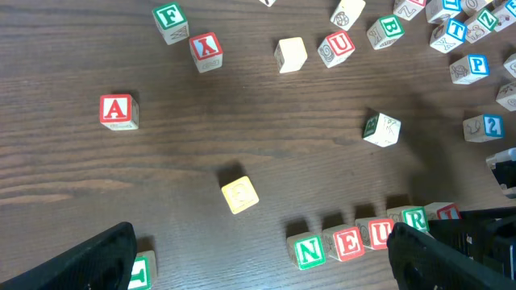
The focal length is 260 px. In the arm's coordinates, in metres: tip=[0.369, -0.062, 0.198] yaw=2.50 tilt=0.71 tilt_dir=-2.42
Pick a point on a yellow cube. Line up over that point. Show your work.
Yellow cube: pixel (240, 196)
Going straight down, the gripper lands at: (225, 218)
Gap right in the image ≈ 0.013 m
Gap up in the image ≈ 0.023 m
Image right, in the arm's axes = (cos(yaw), sin(yaw)) = (cos(2.50), sin(2.50)) = (-0.801, 0.598)
Image up, in the arm's axes = (-sin(yaw), cos(yaw)) = (-0.598, -0.801)
Move = gap right * image right + gap up * image up = 0.013 * (-0.801, 0.598) + 0.023 * (-0.598, -0.801) = (-0.024, -0.011) m
Goal = tip + move = (0.369, -0.062) + (-0.024, -0.011) = (0.345, -0.073) m
Distance to move = sqrt((-0.024)^2 + (-0.011)^2) = 0.026 m
Lined up before the move (within 0.02 m)? 0.026 >= 0.02, so no
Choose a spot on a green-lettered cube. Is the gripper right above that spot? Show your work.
Green-lettered cube: pixel (305, 242)
Going straight down, the gripper lands at: (225, 218)
Gap right in the image ≈ 0.081 m
Gap up in the image ≈ -0.023 m
Image right, in the arm's axes = (cos(yaw), sin(yaw)) = (cos(2.50), sin(2.50)) = (-0.801, 0.598)
Image up, in the arm's axes = (-sin(yaw), cos(yaw)) = (-0.598, -0.801)
Move = gap right * image right + gap up * image up = 0.081 * (-0.801, 0.598) + (-0.023) * (-0.598, -0.801) = (-0.051, 0.067) m
Goal = tip + move = (0.369, -0.062) + (-0.051, 0.067) = (0.318, 0.005) m
Distance to move = sqrt((-0.051)^2 + 0.067^2) = 0.084 m
Lined up (within 0.02 m)? 0.084 >= 0.02, so no
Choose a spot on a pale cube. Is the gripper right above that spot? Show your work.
Pale cube: pixel (382, 126)
Going straight down, the gripper lands at: (225, 218)
Gap right in the image ≈ 0.181 m
Gap up in the image ≈ 0.109 m
Image right, in the arm's axes = (cos(yaw), sin(yaw)) = (cos(2.50), sin(2.50)) = (-0.801, 0.598)
Image up, in the arm's axes = (-sin(yaw), cos(yaw)) = (-0.598, -0.801)
Move = gap right * image right + gap up * image up = 0.181 * (-0.801, 0.598) + 0.109 * (-0.598, -0.801) = (-0.210, 0.021) m
Goal = tip + move = (0.369, -0.062) + (-0.210, 0.021) = (0.159, -0.041) m
Distance to move = sqrt((-0.210)^2 + 0.021^2) = 0.211 m
Lined up (within 0.02 m)? 0.211 >= 0.02, so no
